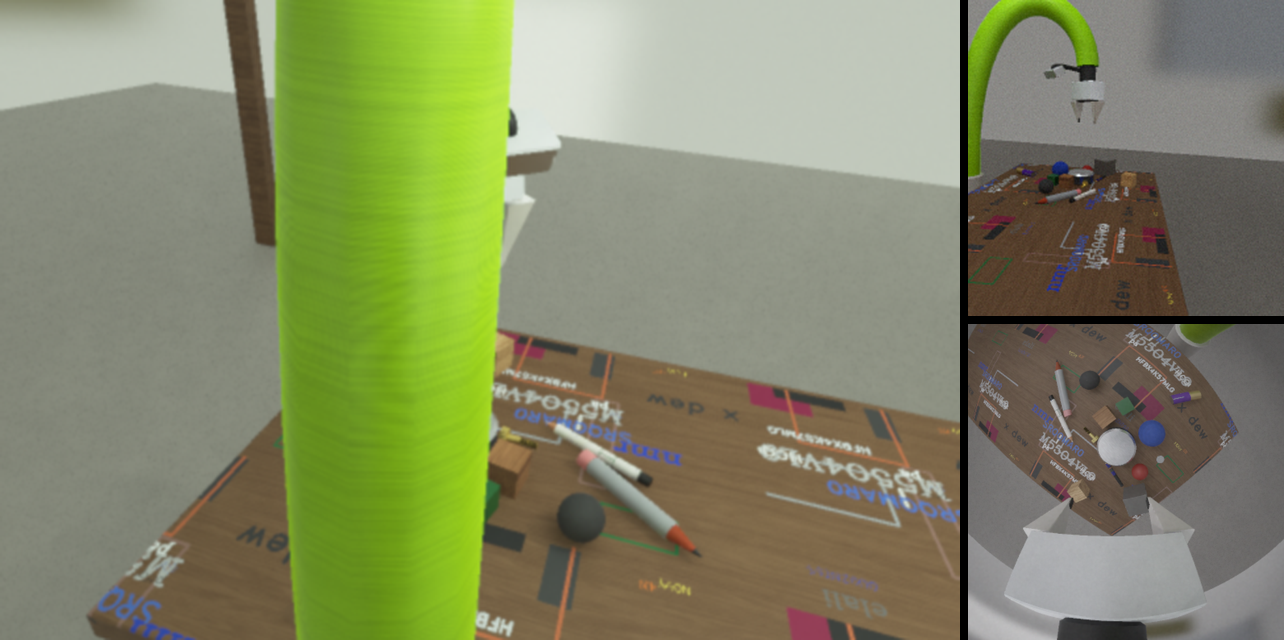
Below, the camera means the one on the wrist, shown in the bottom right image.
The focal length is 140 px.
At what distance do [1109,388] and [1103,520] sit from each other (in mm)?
379

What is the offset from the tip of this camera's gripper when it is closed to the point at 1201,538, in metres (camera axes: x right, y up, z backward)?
(0.938, -0.657, -1.319)

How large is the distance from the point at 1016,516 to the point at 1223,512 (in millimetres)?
2408

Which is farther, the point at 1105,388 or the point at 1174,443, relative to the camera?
the point at 1174,443

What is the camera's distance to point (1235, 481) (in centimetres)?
110.0

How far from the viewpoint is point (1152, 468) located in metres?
0.355

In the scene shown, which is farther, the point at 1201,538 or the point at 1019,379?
the point at 1201,538

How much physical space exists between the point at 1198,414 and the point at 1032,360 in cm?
43.1

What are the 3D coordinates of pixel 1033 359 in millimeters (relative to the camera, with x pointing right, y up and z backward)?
(-224, 308, -207)

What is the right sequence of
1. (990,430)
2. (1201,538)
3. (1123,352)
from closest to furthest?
1. (1123,352)
2. (990,430)
3. (1201,538)

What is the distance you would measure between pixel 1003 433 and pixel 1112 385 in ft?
1.125

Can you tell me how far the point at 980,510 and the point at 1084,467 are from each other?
2.508 metres

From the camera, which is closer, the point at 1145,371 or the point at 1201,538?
the point at 1145,371

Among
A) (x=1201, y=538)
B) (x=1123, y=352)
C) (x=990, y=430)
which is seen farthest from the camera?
(x=1201, y=538)

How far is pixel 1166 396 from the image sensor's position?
0.268 meters

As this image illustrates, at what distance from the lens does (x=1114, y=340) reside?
20.4 cm

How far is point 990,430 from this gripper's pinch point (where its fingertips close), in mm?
472

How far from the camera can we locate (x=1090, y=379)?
0.219 metres

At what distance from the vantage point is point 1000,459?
1.013 m

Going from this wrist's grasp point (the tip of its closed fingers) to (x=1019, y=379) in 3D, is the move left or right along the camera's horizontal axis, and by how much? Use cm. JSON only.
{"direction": "left", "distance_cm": 25.3}

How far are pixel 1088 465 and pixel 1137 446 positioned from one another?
0.437 feet

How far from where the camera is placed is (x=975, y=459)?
1.002 m

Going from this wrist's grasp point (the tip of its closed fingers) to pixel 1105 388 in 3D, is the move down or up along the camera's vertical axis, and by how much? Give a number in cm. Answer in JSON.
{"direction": "up", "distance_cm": 22.3}

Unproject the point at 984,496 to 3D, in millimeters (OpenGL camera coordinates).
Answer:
(-1920, -211, -1269)

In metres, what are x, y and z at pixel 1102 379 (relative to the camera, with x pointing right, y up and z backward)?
(-0.048, 0.222, -0.252)

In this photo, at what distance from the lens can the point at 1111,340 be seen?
0.202 m

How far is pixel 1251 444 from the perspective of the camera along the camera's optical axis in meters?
0.914
